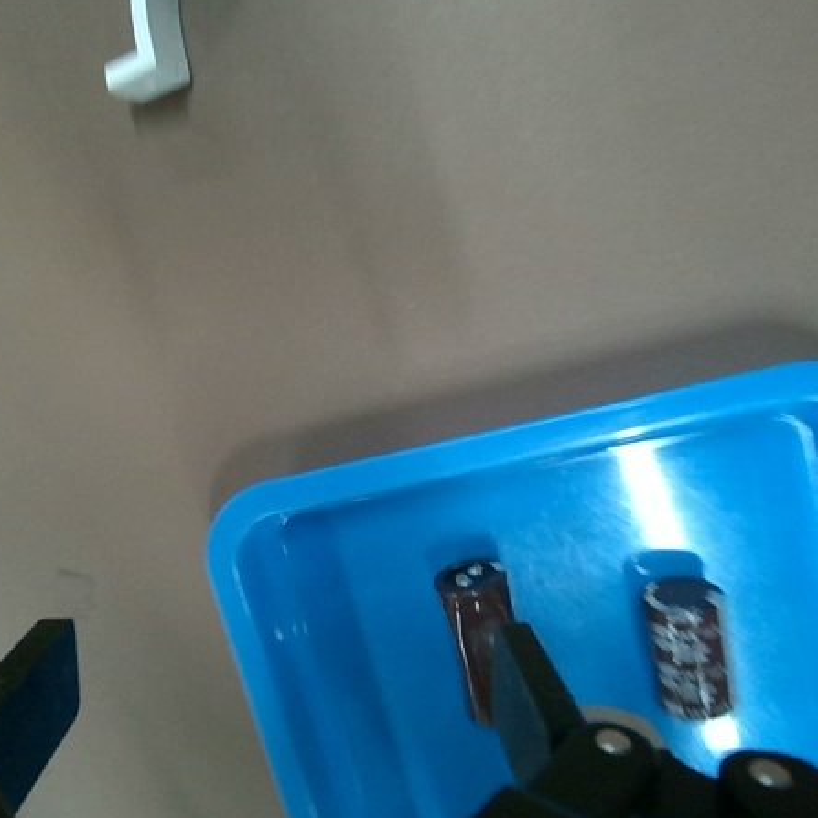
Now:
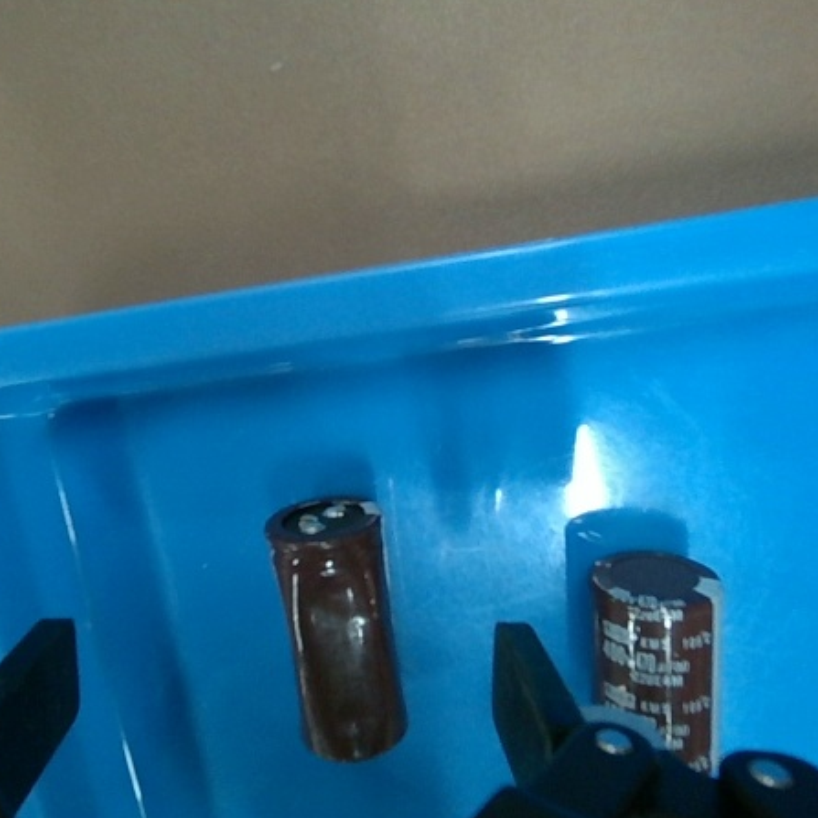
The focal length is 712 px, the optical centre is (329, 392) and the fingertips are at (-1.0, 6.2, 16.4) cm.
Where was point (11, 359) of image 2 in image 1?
[272, 500]
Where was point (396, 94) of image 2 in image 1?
[485, 314]
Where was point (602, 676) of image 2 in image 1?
[657, 659]
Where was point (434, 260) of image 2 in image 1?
[520, 425]
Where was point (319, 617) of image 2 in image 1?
[475, 638]
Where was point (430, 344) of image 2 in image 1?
[524, 463]
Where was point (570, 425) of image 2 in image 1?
[620, 503]
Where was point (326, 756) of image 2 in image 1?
[485, 725]
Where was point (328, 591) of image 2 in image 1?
[479, 621]
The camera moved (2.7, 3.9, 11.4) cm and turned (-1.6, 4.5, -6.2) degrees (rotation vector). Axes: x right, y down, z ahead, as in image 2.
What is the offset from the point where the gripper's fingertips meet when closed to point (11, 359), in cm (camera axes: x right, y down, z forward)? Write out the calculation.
Match in image 1: (272, 500)
Lens distortion: small
Without the rotation = (272, 500) rotated by (1.6, -4.5, 6.2) degrees = (205, 471)
Parallax in x = 205 − 11 = 194 px
Pixels from centre = 205 − 329 = -124 px
Depth = (focal length × move right − pixels from centre × move ahead) / parallax = (712 × 2.7 − (-124) × 11.4) / 194 = (1922.4 − (-1413.6)) / 194 = 3336 / 194 = 17.2 cm
Right of the camera = (x − centre x) × depth / focal length = (11 − 329) × 17.2 / 712 = -7.7 cm
Down from the camera = (y − centre y) × depth / focal length = (359 − 392) × 17.2 / 712 = -0.8 cm
Offset = (right, down, depth) − fingertips = (-7.7, -0.8, 17.2) − (-1.0, 6.2, 16.4) = (-6.7, -7.0, 0.8) cm
Is that point where the fingertips would close? no
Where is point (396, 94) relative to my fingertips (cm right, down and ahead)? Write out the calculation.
Match in image 1: (485, 314)
Lens distortion: small
Without the rotation = (485, 314) rotated by (1.6, -4.5, 6.2) degrees = (436, 309)
Parallax in y = 309 − 94 = 215 px
Pixels from centre = 309 − 392 = -83 px
Depth = (focal length × move down − pixels from centre × move ahead) / parallax = (712 × 3.9 − (-83) × 11.4) / 215 = (2776.8 − (-946.2)) / 215 = 3723 / 215 = 17.3 cm
Right of the camera = (x − centre x) × depth / focal length = (396 − 329) × 17.3 / 712 = 1.6 cm
Down from the camera = (y − centre y) × depth / focal length = (94 − 392) × 17.3 / 712 = -7.2 cm
Offset = (right, down, depth) − fingertips = (1.6, -7.2, 17.3) − (-1.0, 6.2, 16.4) = (2.6, -13.4, 0.9) cm
Is that point where the fingertips would close? no
